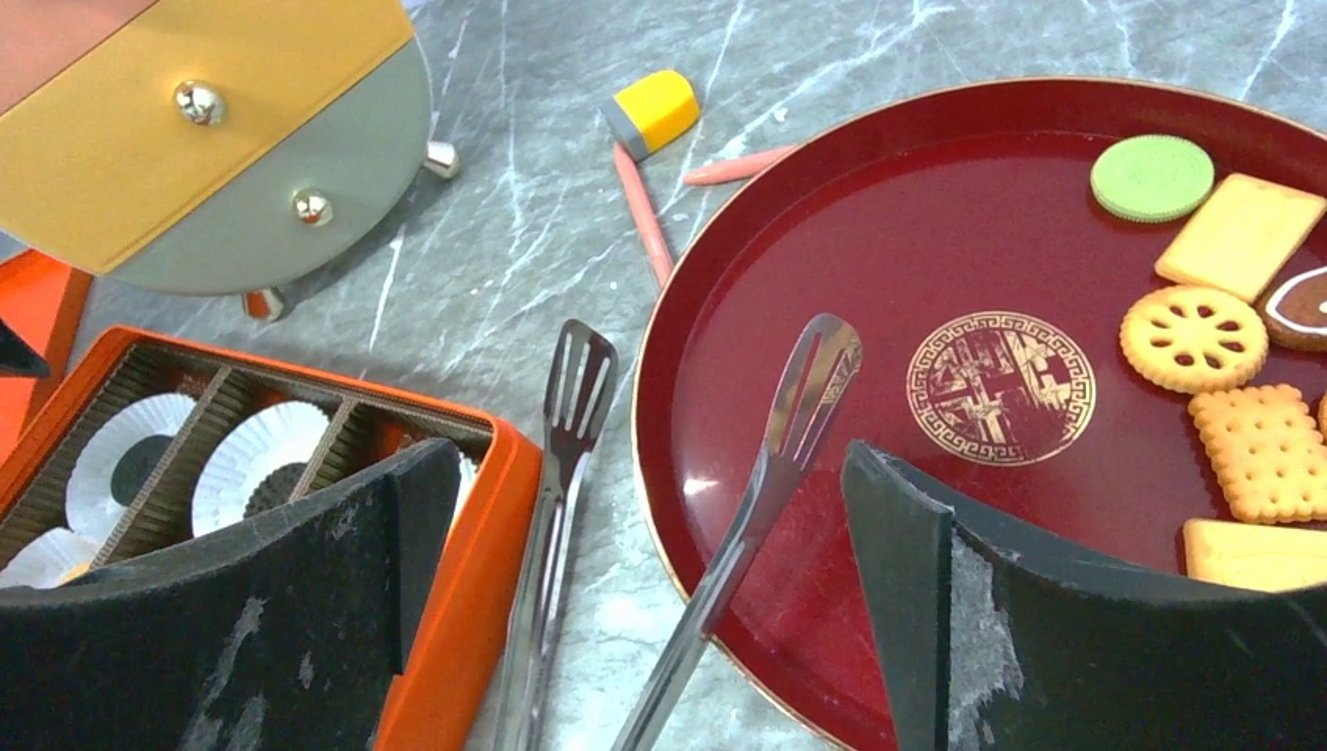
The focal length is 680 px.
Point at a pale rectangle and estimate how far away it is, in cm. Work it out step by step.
Location: (1240, 235)
Edges: (1203, 205), (1279, 268)
Span in pixels = sqrt((1279 - 1203)^2 + (268 - 205)^2) = 99 px
True span: about 3.7 cm
Distance = focal length * true span / span in pixels = 680 * 3.7 / 99 = 25.4 cm
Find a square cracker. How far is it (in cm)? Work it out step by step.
Location: (1265, 451)
Edges: (1253, 386), (1266, 523)
Span in pixels = sqrt((1266 - 1253)^2 + (523 - 386)^2) = 138 px
True span: about 4.9 cm
Distance = focal length * true span / span in pixels = 680 * 4.9 / 138 = 24.1 cm
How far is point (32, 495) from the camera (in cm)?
38.8
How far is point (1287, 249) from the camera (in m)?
0.256
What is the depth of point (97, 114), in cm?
32.5
